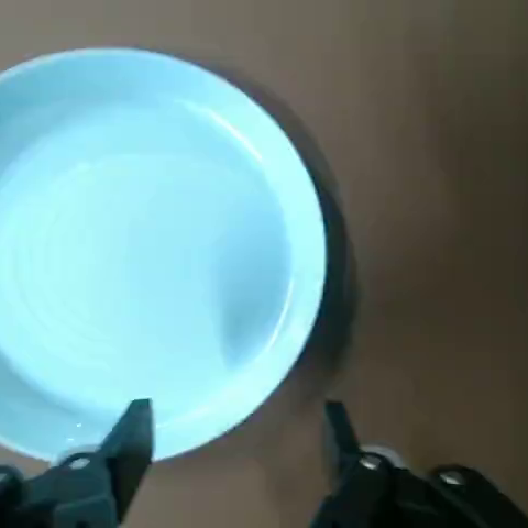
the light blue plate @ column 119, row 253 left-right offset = Left: 57 millimetres
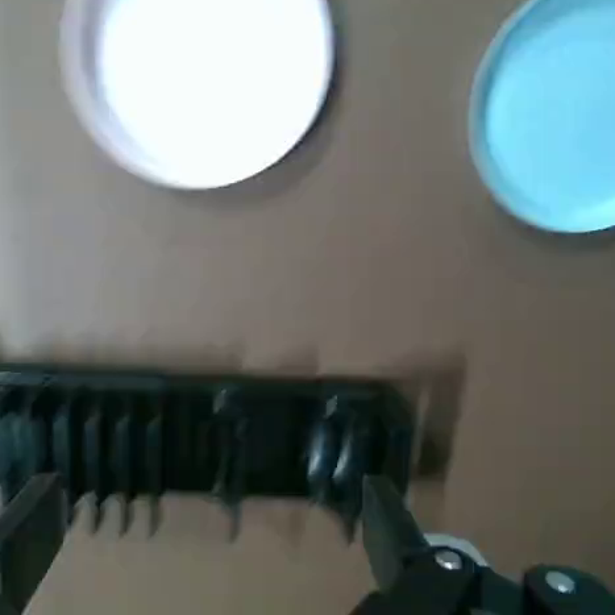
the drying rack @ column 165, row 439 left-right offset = Left: 59 millimetres
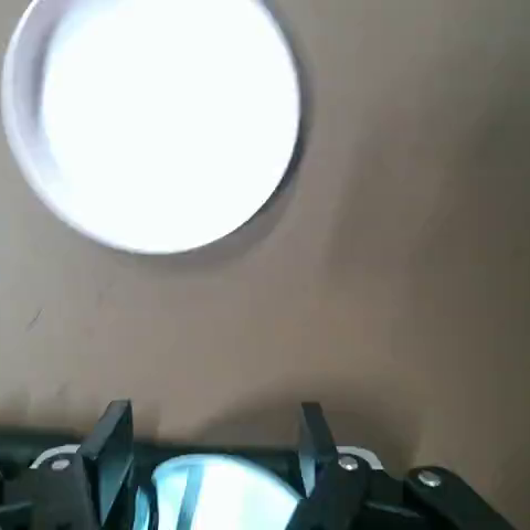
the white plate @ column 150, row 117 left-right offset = Left: 53 millimetres
